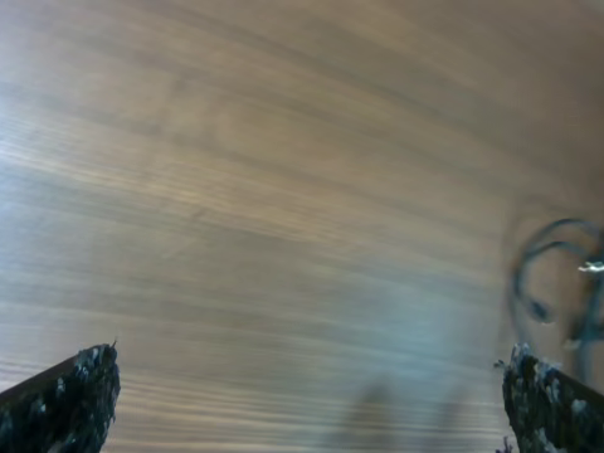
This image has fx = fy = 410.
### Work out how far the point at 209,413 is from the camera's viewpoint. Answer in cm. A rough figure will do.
31 centimeters

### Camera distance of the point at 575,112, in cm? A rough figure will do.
49 centimeters

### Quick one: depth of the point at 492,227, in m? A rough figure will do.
0.43 meters

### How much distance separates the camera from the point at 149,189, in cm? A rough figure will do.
31 centimeters

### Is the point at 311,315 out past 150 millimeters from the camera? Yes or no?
Yes

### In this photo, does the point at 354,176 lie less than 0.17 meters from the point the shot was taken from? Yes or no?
No

